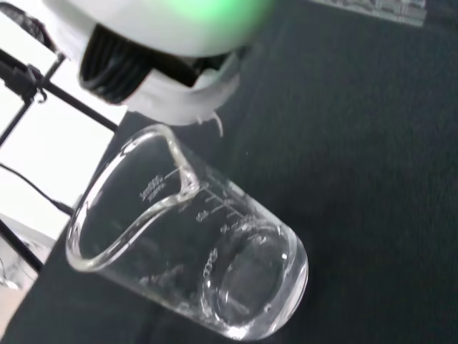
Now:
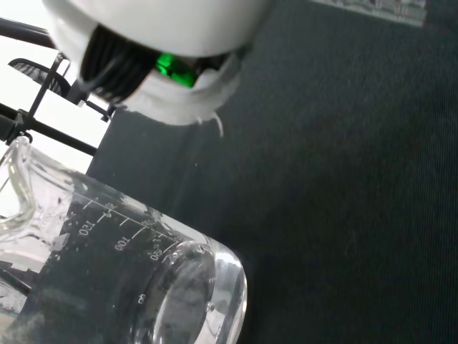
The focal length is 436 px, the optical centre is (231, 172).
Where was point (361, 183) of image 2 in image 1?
[414, 193]
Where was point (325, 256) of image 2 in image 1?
[380, 245]
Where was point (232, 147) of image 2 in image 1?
[284, 143]
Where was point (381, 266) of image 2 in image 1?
[429, 257]
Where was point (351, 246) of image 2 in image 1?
[404, 240]
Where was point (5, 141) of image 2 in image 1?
[20, 96]
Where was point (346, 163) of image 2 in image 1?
[399, 174]
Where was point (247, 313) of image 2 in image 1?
[308, 284]
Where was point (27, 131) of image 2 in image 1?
[43, 89]
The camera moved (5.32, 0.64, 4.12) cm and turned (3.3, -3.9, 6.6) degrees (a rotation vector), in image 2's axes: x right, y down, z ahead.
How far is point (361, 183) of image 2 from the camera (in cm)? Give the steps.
Match in image 1: (414, 193)
Lens distortion: small
Without the rotation = (414, 193) rotated by (-3.3, 3.9, -6.6) degrees = (453, 196)
Parallax in x = 453 - 361 = 92 px
Pixels from centre = 453 - 231 = 222 px
Depth = (focal length * move right - pixels from centre * move ahead) / parallax = (436 * 5.32 - 222 * 4.12) / 92 = (2319.52 - 914.64) / 92 = 1404.88 / 92 = 15.3 cm
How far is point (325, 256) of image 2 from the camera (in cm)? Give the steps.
Match in image 1: (380, 245)
Lens distortion: small
Without the rotation = (380, 245) rotated by (-3.3, 3.9, -6.6) degrees = (425, 253)
Parallax in x = 425 - 325 = 100 px
Pixels from centre = 425 - 231 = 194 px
Depth = (focal length * move right - pixels from centre * move ahead) / parallax = (436 * 5.32 - 194 * 4.12) / 100 = (2319.52 - 799.28) / 100 = 1520.24 / 100 = 15.2 cm
